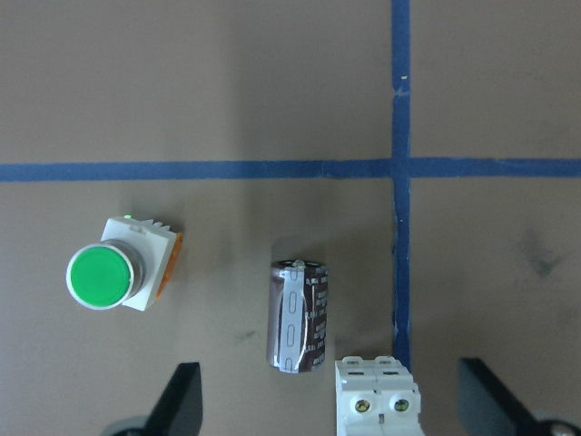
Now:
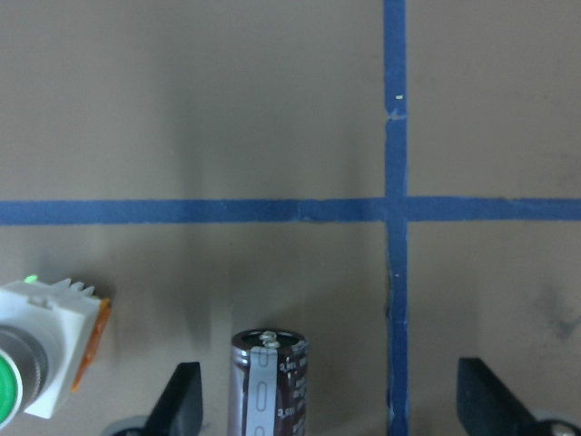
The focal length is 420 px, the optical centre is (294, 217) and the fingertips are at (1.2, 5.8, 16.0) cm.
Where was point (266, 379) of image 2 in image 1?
[296, 290]
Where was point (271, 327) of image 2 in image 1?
[301, 258]
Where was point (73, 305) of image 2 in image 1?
[160, 233]
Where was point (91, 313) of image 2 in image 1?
[171, 239]
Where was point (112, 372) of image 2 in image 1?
[183, 290]
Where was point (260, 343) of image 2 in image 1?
[291, 266]
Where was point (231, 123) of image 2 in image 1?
[271, 101]
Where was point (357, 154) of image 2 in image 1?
[369, 124]
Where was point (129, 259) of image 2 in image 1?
[194, 206]
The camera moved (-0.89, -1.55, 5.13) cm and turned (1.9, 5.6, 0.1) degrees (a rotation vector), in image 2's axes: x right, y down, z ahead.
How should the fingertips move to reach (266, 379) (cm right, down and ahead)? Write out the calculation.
Match in image 1: (296, 290)
Lens distortion: small
Corrected for the turn = (296, 290) rotated by (-1.9, -5.6, -0.1) degrees = (255, 305)
Shift in y = 305 - 379 = -74 px
Pixels from centre = 305 - 217 = 88 px
Depth = (focal length * move down - pixels from centre * move ahead) / shift = (420 * (-1.55) - 88 * 5.13) / (-74) = (-651 - 451.44) / (-74) = -1102.44 / (-74) = 14.9 cm
Right of the camera = (x - centre x) * depth / focal length = (266 - 294) * 14.9 / 420 = -1.0 cm
Down from the camera = (y - centre y) * depth / focal length = (379 - 217) * 14.9 / 420 = 5.7 cm
From the fingertips = (right, down, depth) - fingertips = (-1.0, 5.7, 14.9) - (1.2, 5.8, 16.0) = (-2.2, -0.1, -1.1) cm
Would the fingertips close on that exact spot? maybe
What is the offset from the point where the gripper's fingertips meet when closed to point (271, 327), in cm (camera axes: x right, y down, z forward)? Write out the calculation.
Match in image 1: (301, 258)
Lens distortion: small
Corrected for the turn = (301, 258) rotated by (-1.9, -5.6, -0.1) degrees = (260, 272)
Shift in y = 272 - 327 = -55 px
Pixels from centre = 272 - 217 = 55 px
Depth = (focal length * move down - pixels from centre * move ahead) / shift = (420 * (-1.55) - 55 * 5.13) / (-55) = (-651 - 282.15) / (-55) = -933.15 / (-55) = 17.0 cm
Right of the camera = (x - centre x) * depth / focal length = (271 - 294) * 17.0 / 420 = -0.9 cm
Down from the camera = (y - centre y) * depth / focal length = (327 - 217) * 17.0 / 420 = 4.5 cm
From the fingertips = (right, down, depth) - fingertips = (-0.9, 4.5, 17.0) - (1.2, 5.8, 16.0) = (-2.1, -1.3, 1.0) cm
Would the fingertips close on that exact spot? maybe
